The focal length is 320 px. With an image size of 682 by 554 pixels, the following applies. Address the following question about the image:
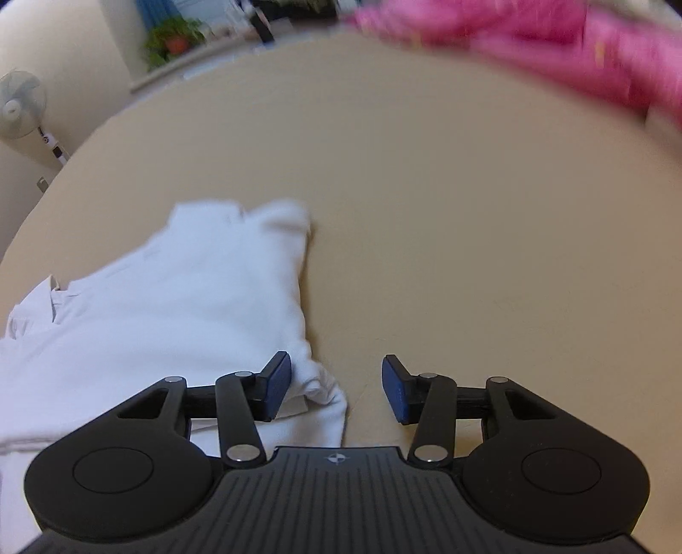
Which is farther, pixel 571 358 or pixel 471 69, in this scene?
pixel 471 69

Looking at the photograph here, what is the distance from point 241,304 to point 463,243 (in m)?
0.165

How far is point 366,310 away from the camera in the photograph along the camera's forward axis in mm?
211

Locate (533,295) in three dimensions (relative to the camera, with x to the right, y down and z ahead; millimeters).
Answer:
(133, 6, 192)

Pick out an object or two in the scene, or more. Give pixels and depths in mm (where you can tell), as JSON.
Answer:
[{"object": "standing fan", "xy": [18, 106]}, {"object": "white garment", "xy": [170, 307], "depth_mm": 198}, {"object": "potted plant", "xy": [172, 41], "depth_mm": 1431}]

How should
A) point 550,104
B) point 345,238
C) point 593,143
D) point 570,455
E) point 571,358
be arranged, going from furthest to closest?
1. point 550,104
2. point 593,143
3. point 345,238
4. point 571,358
5. point 570,455

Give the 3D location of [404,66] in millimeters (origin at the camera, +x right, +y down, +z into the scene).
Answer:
(133, -455, 537)

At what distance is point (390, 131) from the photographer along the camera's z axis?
1.168 ft

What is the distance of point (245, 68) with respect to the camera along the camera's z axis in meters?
0.784

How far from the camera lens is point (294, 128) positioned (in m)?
0.406

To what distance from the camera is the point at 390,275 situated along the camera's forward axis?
22.4 cm

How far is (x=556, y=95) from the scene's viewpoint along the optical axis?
404 mm

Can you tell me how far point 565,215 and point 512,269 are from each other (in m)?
0.096

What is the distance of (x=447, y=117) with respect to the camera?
0.364m

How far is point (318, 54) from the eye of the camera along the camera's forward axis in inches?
28.03

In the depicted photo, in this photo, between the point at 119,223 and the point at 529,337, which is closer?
the point at 529,337

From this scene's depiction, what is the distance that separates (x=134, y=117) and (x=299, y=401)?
110.7cm

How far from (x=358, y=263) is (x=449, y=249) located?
0.230 ft
